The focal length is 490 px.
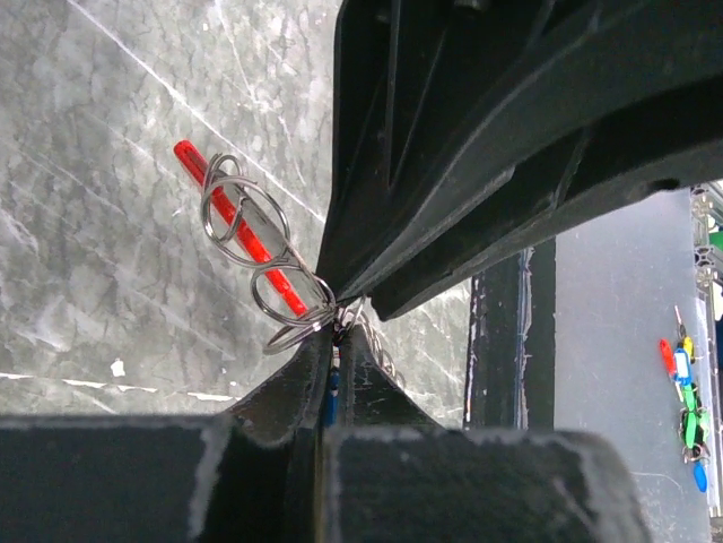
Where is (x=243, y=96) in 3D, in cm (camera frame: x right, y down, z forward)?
(-7.3, -10.8, 30.0)

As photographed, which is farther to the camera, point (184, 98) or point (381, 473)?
point (184, 98)

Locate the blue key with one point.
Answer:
(332,396)

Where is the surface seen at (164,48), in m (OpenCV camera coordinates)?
(-0.111, -0.126, 0.273)

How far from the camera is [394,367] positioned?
13.55 inches

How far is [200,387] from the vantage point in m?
0.261

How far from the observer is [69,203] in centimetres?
23.4

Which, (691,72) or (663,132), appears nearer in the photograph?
(691,72)

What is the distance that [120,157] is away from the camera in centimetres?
25.1

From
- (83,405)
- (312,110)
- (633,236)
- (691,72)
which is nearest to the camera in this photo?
(691,72)

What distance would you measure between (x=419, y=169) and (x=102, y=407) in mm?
204

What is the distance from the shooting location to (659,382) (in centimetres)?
59.8

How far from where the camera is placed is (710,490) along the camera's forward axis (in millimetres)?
653

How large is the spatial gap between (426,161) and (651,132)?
0.140 feet

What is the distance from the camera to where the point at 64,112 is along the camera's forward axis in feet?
0.782

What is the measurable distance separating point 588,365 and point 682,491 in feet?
0.875

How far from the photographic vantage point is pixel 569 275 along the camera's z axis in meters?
0.500

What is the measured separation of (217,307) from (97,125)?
0.365 ft
